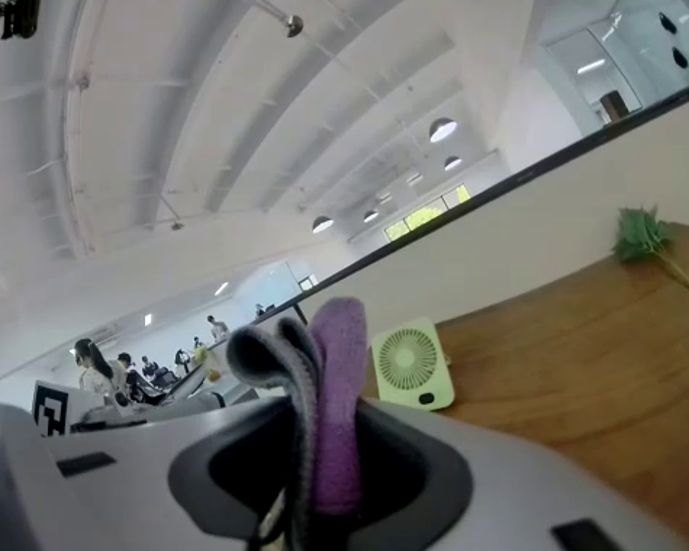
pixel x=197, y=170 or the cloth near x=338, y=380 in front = the cloth near x=338, y=380
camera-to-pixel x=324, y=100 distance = 3.22 m
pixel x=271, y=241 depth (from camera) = 5.30 m
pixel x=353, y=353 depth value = 0.10 m
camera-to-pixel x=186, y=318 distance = 4.90 m
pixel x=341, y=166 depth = 5.20 m
